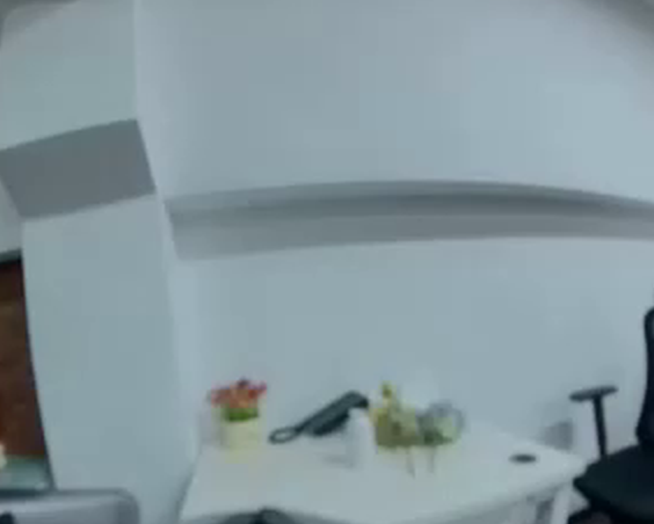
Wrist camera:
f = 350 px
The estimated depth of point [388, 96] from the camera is 113.5 cm.
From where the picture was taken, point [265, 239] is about 110.7 cm away.
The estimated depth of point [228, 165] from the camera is 96.2 cm.
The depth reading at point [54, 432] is 67.4 cm.
